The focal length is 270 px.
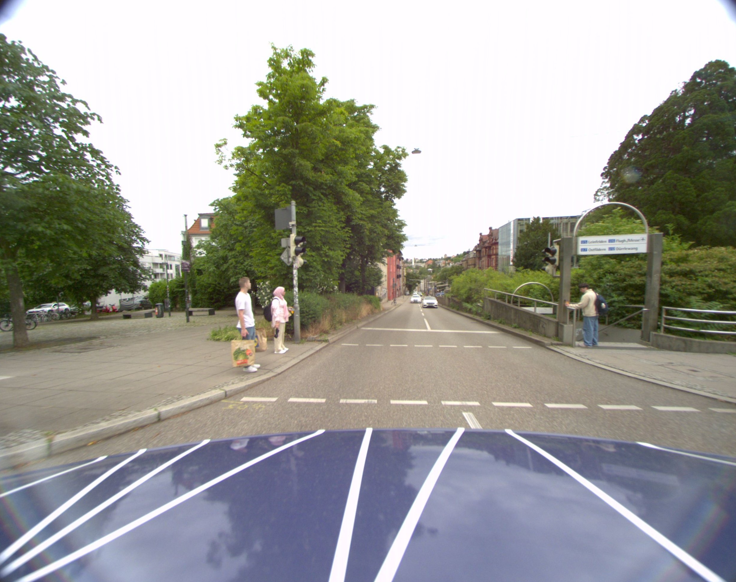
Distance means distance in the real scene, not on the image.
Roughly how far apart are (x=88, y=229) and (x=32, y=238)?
2.60m

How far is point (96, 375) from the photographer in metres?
5.35

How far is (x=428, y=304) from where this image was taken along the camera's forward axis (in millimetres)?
33617

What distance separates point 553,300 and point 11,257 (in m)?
19.4

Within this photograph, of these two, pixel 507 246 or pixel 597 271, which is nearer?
pixel 597 271

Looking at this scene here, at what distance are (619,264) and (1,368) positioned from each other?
674 inches

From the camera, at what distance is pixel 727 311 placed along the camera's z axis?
6258mm

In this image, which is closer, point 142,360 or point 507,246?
point 142,360

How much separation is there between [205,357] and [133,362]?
1537 millimetres

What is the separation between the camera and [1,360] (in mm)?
7104

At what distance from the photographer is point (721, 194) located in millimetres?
20712

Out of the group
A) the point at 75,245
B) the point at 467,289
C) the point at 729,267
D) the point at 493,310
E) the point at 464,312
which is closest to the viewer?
the point at 729,267

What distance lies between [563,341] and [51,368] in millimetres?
12575

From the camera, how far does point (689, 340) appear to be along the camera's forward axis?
675cm

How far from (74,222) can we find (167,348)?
18.0ft

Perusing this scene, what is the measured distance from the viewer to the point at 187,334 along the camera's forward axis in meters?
10.6

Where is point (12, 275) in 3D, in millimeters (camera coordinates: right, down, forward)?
(-10460, -461, 8102)

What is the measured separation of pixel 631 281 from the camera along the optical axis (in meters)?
8.70

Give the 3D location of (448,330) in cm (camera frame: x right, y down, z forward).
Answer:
(373, 181, 1235)

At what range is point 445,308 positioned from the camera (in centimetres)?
3228

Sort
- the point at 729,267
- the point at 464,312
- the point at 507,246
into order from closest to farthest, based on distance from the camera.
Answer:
the point at 729,267 < the point at 464,312 < the point at 507,246

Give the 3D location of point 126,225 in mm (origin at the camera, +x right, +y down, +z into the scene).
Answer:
(-8354, -2260, 9516)

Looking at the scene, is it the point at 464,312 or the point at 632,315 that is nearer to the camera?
the point at 632,315
